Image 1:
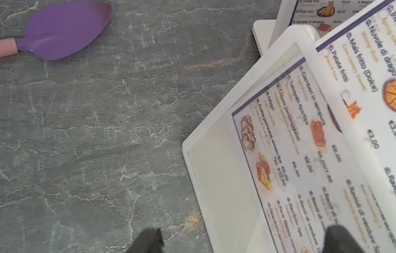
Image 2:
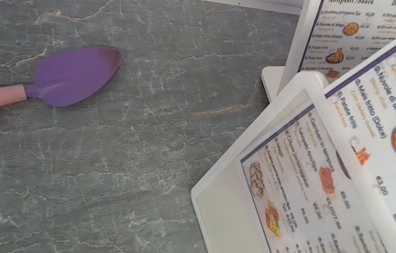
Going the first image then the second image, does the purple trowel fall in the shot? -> Yes.
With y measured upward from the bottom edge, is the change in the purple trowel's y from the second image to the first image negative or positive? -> Positive.
